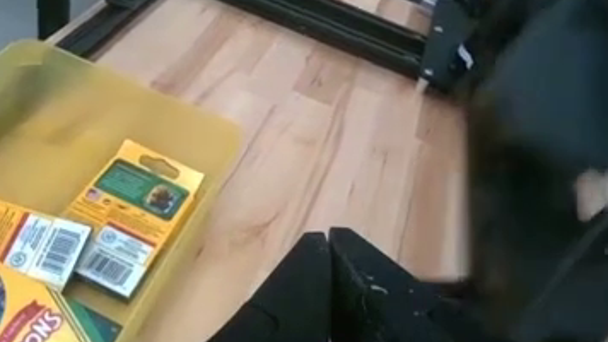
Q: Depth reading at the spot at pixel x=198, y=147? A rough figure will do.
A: 419 millimeters.
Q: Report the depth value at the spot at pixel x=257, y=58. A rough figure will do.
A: 582 millimeters.
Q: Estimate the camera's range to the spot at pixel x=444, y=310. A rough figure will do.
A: 73 millimeters.
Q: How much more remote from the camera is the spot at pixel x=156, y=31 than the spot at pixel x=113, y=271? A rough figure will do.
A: 211 millimeters.
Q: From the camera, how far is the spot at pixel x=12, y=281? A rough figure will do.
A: 317 millimeters.
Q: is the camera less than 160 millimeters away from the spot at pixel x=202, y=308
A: Nope.
